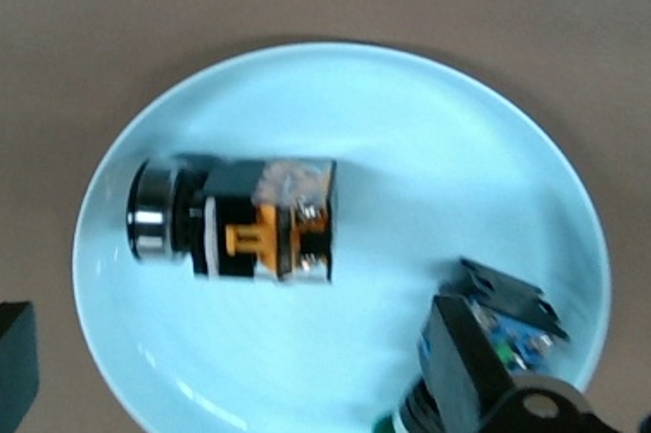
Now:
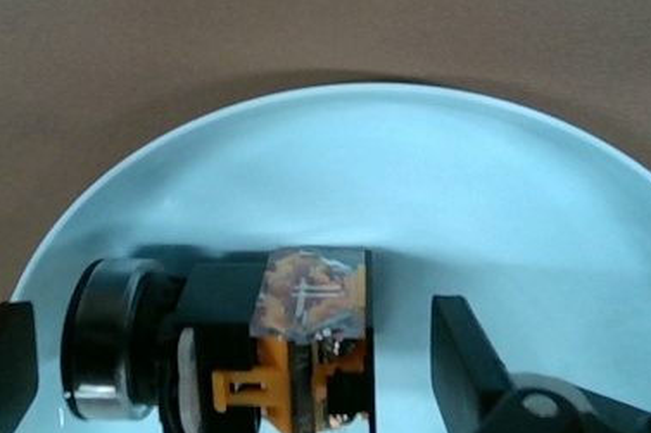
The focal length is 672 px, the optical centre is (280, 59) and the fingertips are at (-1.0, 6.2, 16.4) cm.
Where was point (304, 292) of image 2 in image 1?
[289, 182]
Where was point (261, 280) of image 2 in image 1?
[260, 175]
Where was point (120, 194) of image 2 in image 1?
[163, 115]
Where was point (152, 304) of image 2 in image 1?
[187, 187]
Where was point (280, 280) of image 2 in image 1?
[273, 175]
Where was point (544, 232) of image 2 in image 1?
[457, 153]
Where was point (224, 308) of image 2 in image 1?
[234, 188]
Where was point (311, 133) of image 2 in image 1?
[299, 77]
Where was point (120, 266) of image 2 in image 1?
[163, 165]
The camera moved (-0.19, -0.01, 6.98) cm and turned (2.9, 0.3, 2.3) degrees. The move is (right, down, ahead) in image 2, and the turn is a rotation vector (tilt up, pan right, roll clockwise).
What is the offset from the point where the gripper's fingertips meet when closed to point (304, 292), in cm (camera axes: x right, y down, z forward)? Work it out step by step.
Same point in image 1: (289, 182)
Lens distortion: small
Corrected for the turn = (289, 182) rotated by (-2.9, -0.3, -2.3) degrees = (291, 217)
Parallax in y = 217 - 292 = -75 px
Pixels from centre = 217 - 59 = 158 px
Depth = (focal length · move down - pixels from centre · move ahead) / parallax = (672 · (-0.01) - 158 · 6.98) / (-75) = (-6.72 - 1102.84) / (-75) = -1109.56 / (-75) = 14.8 cm
Right of the camera = (x - centre x) · depth / focal length = (304 - 280) · 14.8 / 672 = 0.5 cm
Down from the camera = (y - centre y) · depth / focal length = (292 - 59) · 14.8 / 672 = 5.1 cm
From the fingertips = (right, down, depth) - fingertips = (0.5, 5.1, 14.8) - (-1.0, 6.2, 16.4) = (1.5, -1.1, -1.6) cm
Between the fingers? maybe
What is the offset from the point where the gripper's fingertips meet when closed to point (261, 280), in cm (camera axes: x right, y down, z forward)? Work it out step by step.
Same point in image 1: (260, 175)
Lens distortion: small
Corrected for the turn = (260, 175) rotated by (-2.9, -0.3, -2.3) degrees = (262, 211)
Parallax in y = 211 - 280 = -69 px
Pixels from centre = 211 - 59 = 152 px
Depth = (focal length · move down - pixels from centre · move ahead) / parallax = (672 · (-0.01) - 152 · 6.98) / (-69) = (-6.72 - 1060.96) / (-69) = -1067.68 / (-69) = 15.5 cm
Right of the camera = (x - centre x) · depth / focal length = (261 - 280) · 15.5 / 672 = -0.4 cm
Down from the camera = (y - centre y) · depth / focal length = (280 - 59) · 15.5 / 672 = 5.1 cm
From the fingertips = (right, down, depth) - fingertips = (-0.4, 5.1, 15.5) - (-1.0, 6.2, 16.4) = (0.6, -1.1, -0.9) cm
Between the fingers? maybe
